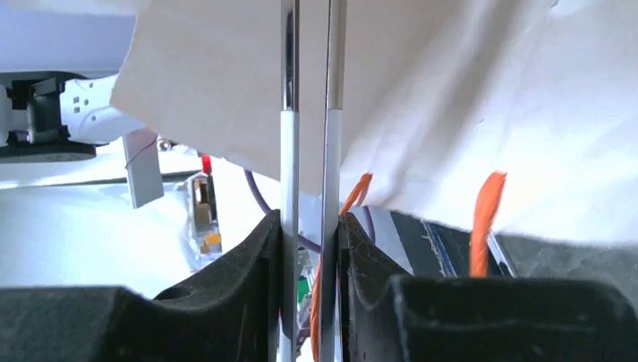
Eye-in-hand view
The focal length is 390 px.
What's the z-distance of pixel <170, 208> from the camera? Use millimeters. Use a full sentence.
Answer:
The z-distance from the camera to pixel <170, 208> is 3292 millimeters.
Who's closer to the camera, pixel <142, 347> or pixel <149, 171>? Use a full sentence.
Answer:
Of pixel <142, 347> and pixel <149, 171>, the lower depth value goes to pixel <142, 347>.
Depth reading at pixel <13, 67>? Use millimeters. Use a full sentence.
Answer:
From where the picture was taken, pixel <13, 67> is about 552 millimeters away.
Any idea how far pixel <496, 337> is from pixel <170, 208>? Use millimeters. Use a full sentence.
Answer:
From pixel <496, 337> to pixel <170, 208> it is 3502 millimeters.
Which is at less depth: pixel <85, 87> or pixel <604, 171>? Use a full sentence.
Answer:
Between pixel <85, 87> and pixel <604, 171>, the one more in the foreground is pixel <604, 171>.
Find the depth of pixel <496, 337>. Use millimeters. Use a full sentence.
Answer:
From the viewpoint of this photo, pixel <496, 337> is 31 millimeters away.
